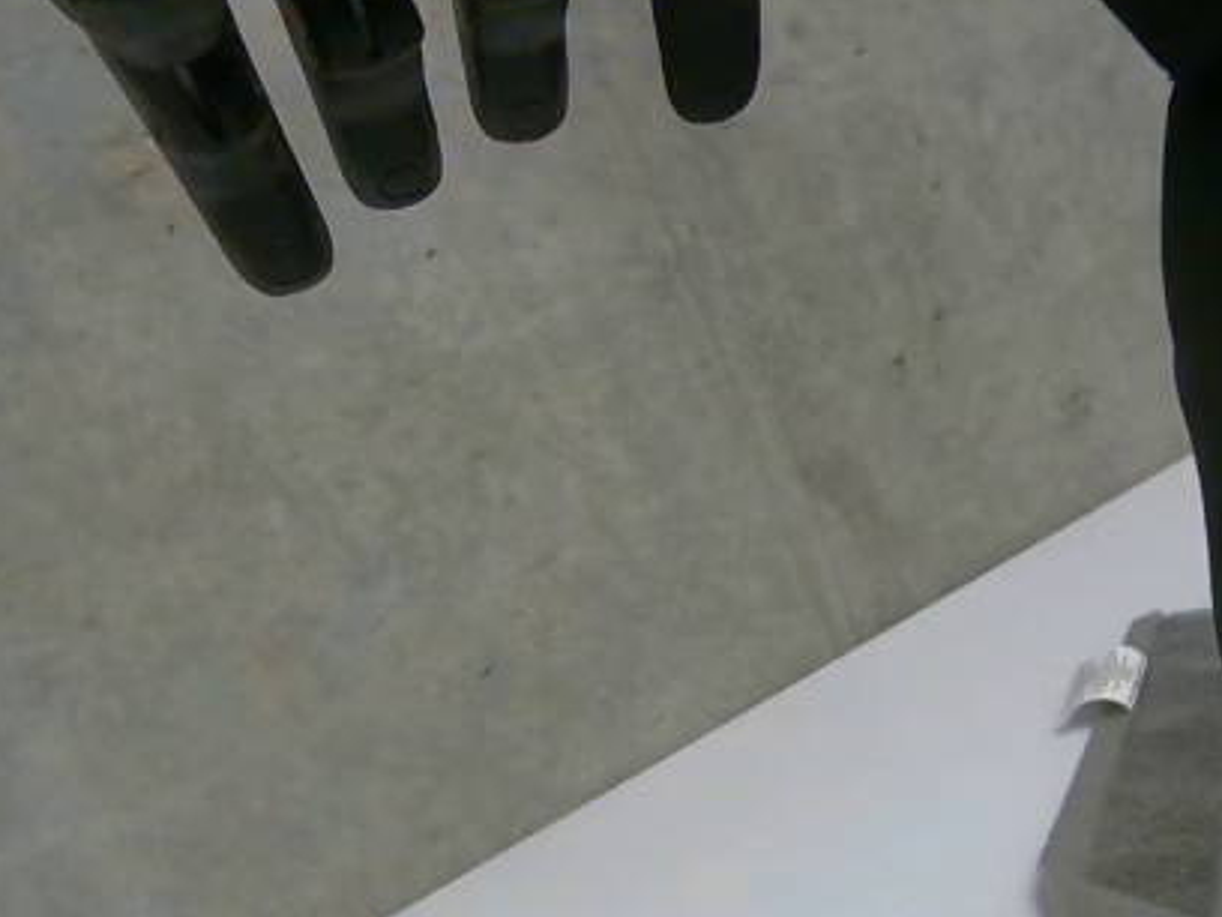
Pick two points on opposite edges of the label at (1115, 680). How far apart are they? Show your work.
Real size ≈ 3.9 cm
Edges: (1070, 689), (1143, 675)
Apparent size = √((1143 - 1070)² + (689 - 675)²) = 74 px
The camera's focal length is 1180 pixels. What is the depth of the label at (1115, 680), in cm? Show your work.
Distance from the camera = focal length · real size / apparent size = 1180 · 3.9 / 74 = 62.2 cm
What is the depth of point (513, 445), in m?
0.645
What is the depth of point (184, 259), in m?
0.567
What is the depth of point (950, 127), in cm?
71.6
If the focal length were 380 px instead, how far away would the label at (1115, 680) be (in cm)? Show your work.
Distance from the camera = focal length · real size / apparent size = 380 · 3.9 / 74 = 20.0 cm
